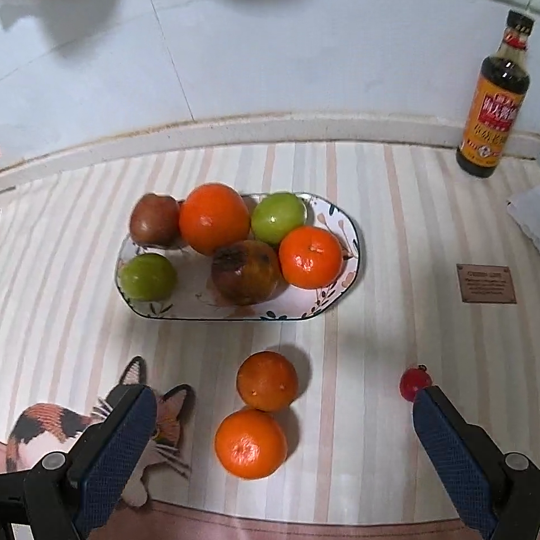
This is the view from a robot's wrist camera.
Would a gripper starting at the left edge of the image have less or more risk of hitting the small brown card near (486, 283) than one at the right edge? less
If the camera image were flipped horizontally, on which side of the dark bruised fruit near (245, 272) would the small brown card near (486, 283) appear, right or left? left
